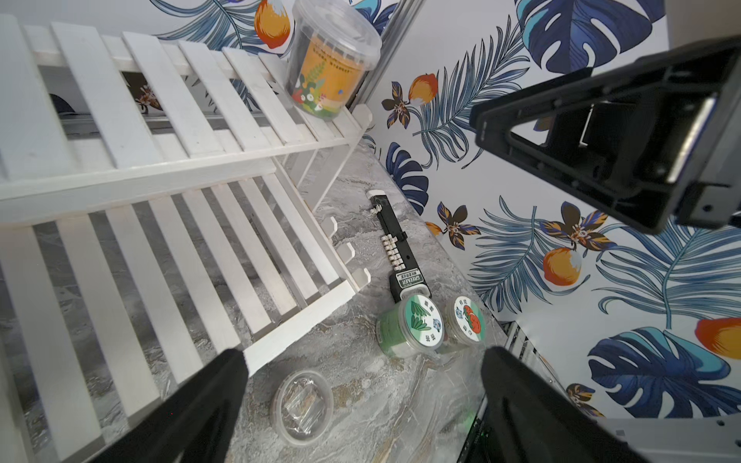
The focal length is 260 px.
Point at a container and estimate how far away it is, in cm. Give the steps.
Pixel: (335, 50)
Endpoints: (289, 55), (376, 64)
Size in the image = sqrt((376 - 289)^2 + (64 - 55)^2) = 87 px
Real size ≈ 6.6 cm
Depth = focal length * real size / size in the image = 260 * 6.6 / 87 = 19.7 cm
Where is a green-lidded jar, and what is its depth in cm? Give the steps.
Pixel: (410, 330)
Endpoints: (376, 331), (442, 321)
Size in the image = sqrt((442 - 376)^2 + (331 - 321)^2) = 67 px
Real size ≈ 11.2 cm
Depth = focal length * real size / size in the image = 260 * 11.2 / 67 = 43.5 cm
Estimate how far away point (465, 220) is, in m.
0.702
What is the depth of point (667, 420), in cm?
51.2
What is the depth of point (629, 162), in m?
0.116
